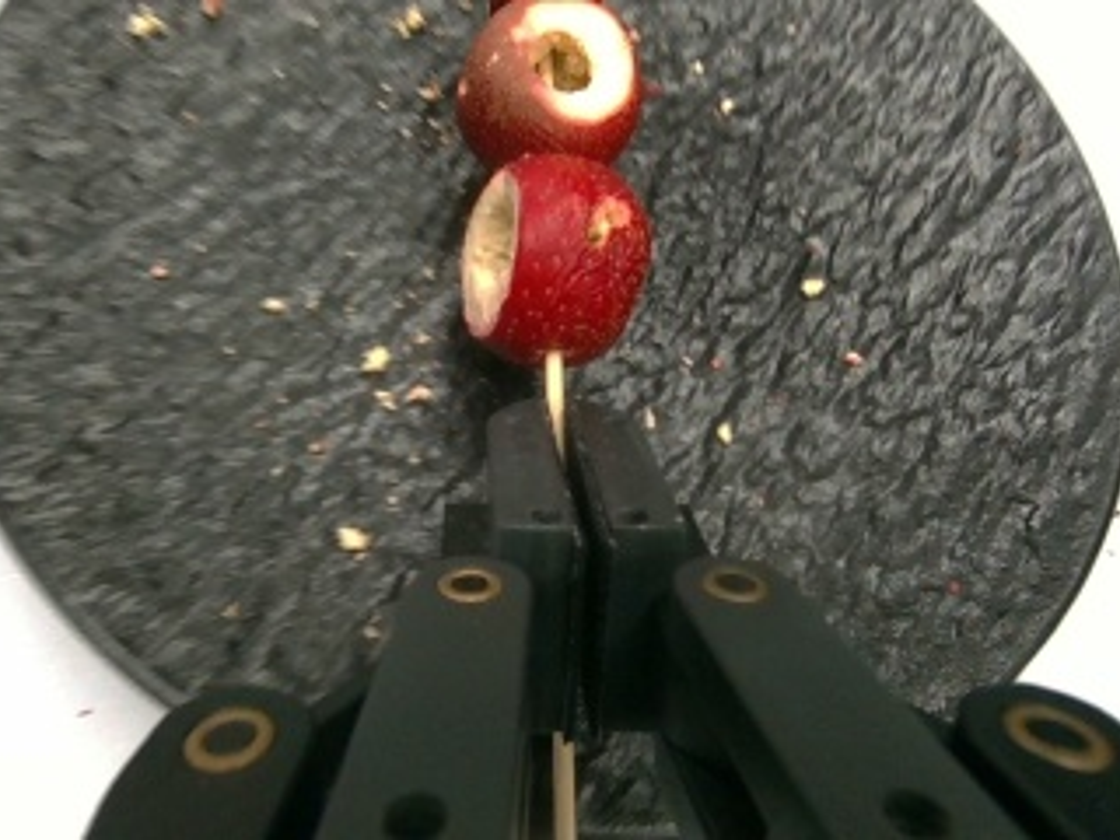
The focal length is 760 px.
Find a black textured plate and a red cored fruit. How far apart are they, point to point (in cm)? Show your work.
Black textured plate: at (218, 166), depth ≈ 13.7 cm
Red cored fruit: at (558, 222), depth ≈ 9.1 cm
Gap across the image ≈ 6.1 cm
Depth gap = 13.7 − 9.1 = 4.6 cm
Distance = √(gap across the image² + depth gap²) = √(6.1² + 4.6²) = 7.6 cm
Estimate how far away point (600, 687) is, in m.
0.079
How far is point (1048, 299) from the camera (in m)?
0.141
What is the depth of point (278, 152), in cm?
14.1
